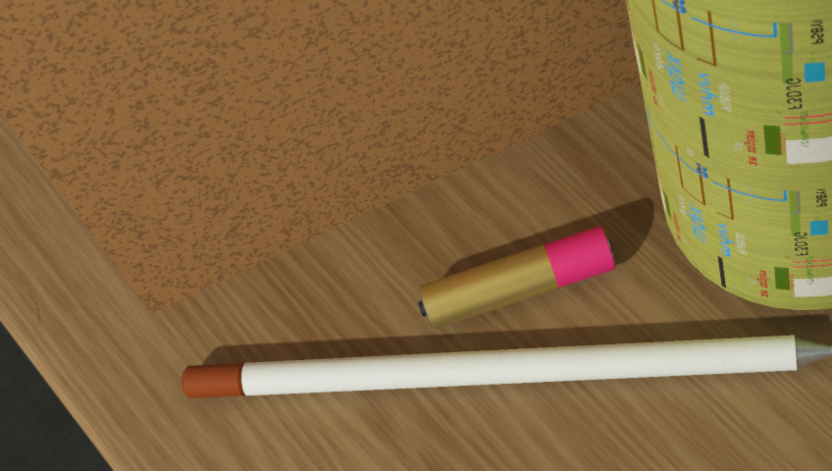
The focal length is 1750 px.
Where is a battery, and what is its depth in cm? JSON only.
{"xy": [516, 277], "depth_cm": 39.3}
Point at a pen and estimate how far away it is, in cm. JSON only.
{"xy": [503, 366], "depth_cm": 38.6}
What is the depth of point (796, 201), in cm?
33.9
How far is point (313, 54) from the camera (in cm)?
36.8
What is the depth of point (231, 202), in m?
0.398
